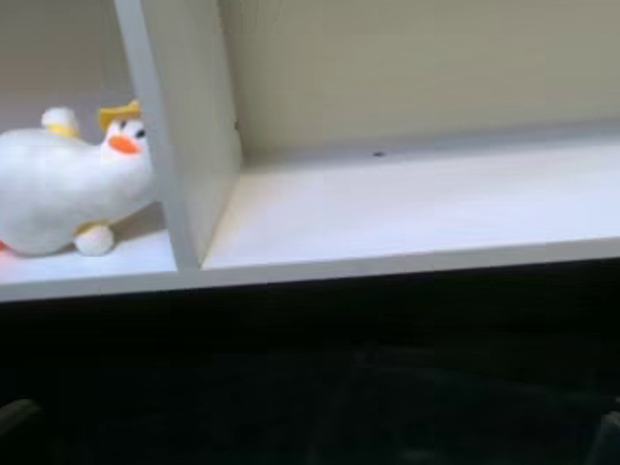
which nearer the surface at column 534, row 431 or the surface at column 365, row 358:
The surface at column 534, row 431.
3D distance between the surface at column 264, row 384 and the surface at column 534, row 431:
6 inches.
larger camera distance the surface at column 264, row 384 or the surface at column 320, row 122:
The surface at column 320, row 122.
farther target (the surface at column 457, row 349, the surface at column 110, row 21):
The surface at column 110, row 21.
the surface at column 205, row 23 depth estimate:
15 inches.
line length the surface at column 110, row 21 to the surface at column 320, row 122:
7 inches.
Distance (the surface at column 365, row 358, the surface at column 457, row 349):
2 inches.
